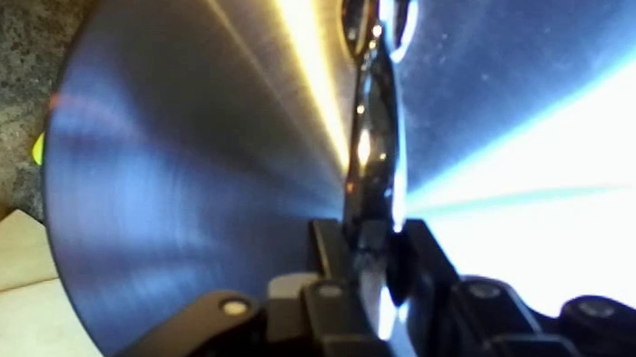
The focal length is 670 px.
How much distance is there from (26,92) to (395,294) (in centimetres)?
43.9

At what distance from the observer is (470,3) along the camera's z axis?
0.170 metres

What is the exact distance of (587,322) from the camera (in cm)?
12.4

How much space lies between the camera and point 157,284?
0.185 meters

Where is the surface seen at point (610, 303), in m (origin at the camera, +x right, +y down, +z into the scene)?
(0.052, 0.023, 0.127)

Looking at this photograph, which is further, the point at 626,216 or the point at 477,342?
the point at 626,216

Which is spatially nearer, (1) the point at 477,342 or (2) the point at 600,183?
(1) the point at 477,342

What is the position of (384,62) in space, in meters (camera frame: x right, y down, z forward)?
(0.015, -0.028, 0.162)

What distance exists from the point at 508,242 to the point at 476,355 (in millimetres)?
69

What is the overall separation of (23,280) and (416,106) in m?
0.391

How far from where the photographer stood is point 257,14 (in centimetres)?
16.7

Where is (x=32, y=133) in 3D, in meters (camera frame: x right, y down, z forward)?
(-0.234, -0.038, 0.527)

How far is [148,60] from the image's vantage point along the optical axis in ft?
0.555

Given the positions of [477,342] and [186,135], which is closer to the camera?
[477,342]

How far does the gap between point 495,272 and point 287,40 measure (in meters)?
0.083

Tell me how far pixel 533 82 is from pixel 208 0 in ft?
0.274

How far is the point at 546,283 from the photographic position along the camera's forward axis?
0.186m

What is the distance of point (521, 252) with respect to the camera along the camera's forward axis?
0.601 feet

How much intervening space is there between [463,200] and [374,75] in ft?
0.139

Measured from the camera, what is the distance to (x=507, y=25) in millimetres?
171

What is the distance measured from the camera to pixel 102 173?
177 millimetres
